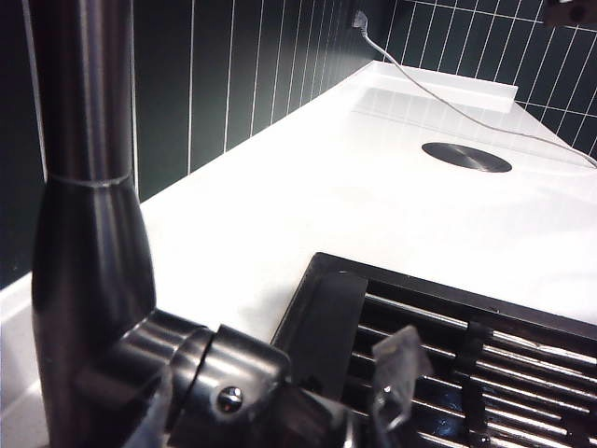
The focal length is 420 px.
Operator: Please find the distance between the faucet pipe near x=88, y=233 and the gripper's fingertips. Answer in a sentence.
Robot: The gap is 7.6 cm.
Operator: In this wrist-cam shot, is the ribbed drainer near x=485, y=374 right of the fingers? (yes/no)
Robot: yes
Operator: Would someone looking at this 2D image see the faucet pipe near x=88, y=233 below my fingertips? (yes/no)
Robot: No.
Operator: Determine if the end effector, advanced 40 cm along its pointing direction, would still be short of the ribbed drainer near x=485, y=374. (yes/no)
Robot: no
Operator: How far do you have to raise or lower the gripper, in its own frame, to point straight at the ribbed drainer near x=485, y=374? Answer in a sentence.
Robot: It's 20.1 cm down in the gripper's frame.
